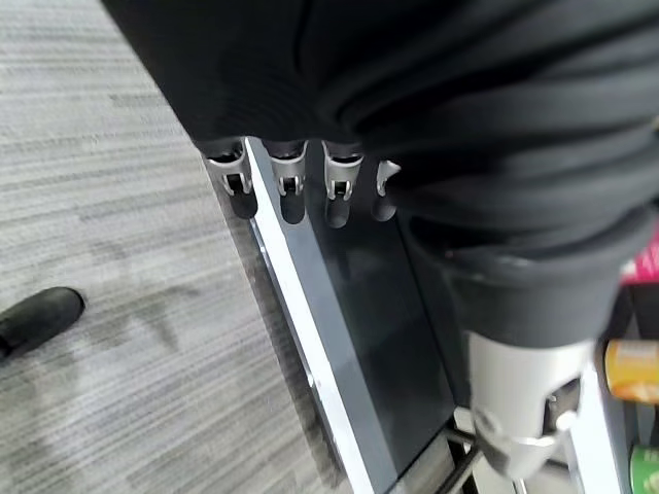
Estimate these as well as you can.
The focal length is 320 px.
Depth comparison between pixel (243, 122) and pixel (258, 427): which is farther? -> Probably pixel (258, 427).
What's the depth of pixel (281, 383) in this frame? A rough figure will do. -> It's 70 centimetres away.
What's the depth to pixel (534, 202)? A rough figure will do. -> 5 centimetres or so.
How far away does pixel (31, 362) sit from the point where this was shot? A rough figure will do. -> That's 48 centimetres.
